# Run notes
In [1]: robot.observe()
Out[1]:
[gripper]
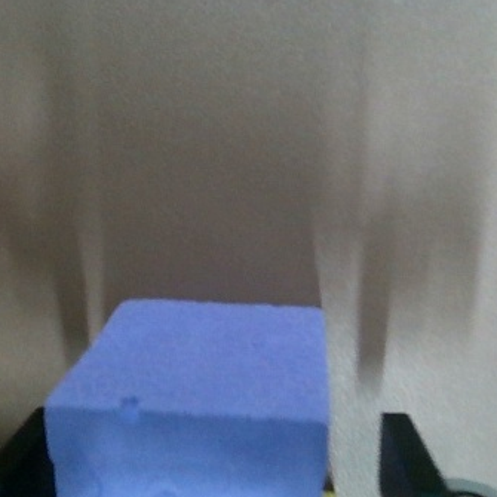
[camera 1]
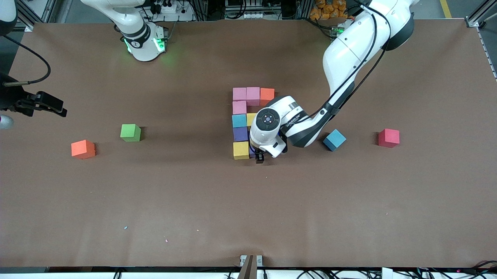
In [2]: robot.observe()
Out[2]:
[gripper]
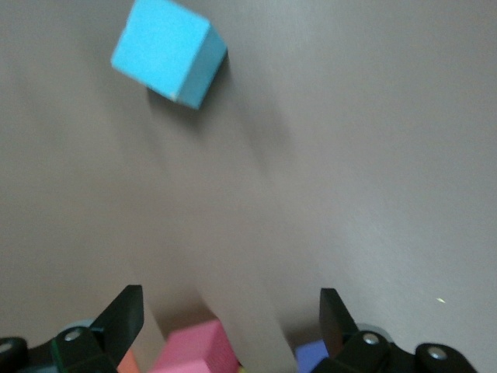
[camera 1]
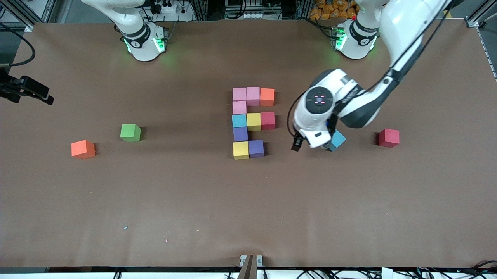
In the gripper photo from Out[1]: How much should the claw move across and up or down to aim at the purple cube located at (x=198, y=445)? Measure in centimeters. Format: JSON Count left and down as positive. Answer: {"left_cm": 0.1, "down_cm": -2.5}
